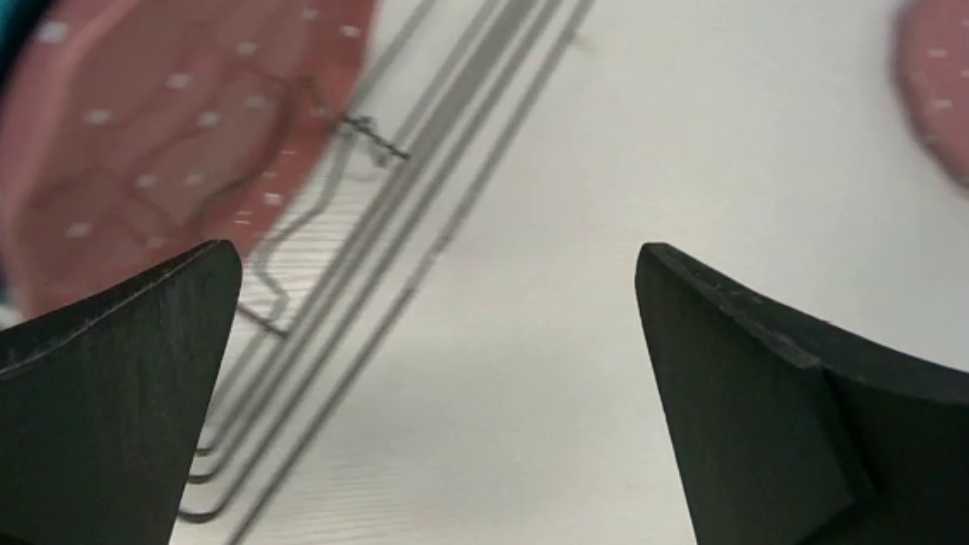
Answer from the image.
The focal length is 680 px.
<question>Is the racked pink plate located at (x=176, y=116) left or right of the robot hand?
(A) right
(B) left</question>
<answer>(B)</answer>
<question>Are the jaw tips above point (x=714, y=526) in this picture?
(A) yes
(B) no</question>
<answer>(A)</answer>
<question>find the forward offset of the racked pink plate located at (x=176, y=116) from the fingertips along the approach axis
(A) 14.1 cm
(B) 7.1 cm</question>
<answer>(B)</answer>
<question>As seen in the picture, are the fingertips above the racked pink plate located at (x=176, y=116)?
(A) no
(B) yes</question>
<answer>(A)</answer>
